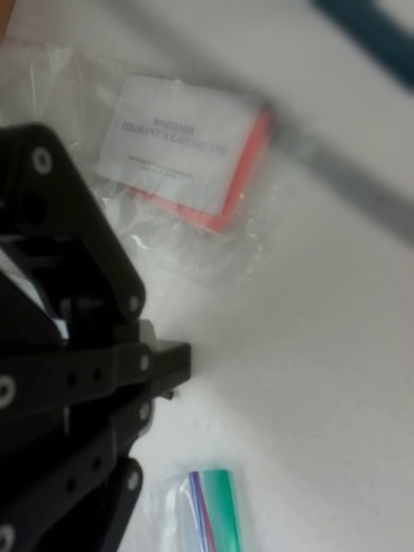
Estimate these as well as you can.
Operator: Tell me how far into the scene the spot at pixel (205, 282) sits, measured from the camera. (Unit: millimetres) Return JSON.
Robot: {"value_mm": 162}
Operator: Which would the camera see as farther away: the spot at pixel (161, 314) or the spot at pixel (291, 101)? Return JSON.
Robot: {"value": "spot at pixel (161, 314)"}
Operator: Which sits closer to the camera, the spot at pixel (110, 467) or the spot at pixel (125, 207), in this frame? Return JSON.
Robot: {"value": "spot at pixel (110, 467)"}
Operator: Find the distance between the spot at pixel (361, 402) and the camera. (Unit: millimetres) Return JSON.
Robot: {"value_mm": 136}
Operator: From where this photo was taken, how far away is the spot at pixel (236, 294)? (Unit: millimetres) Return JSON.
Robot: {"value_mm": 157}
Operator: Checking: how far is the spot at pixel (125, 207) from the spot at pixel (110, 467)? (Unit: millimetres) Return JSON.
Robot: {"value_mm": 102}
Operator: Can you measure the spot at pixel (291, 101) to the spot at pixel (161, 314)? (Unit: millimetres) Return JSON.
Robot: {"value_mm": 93}
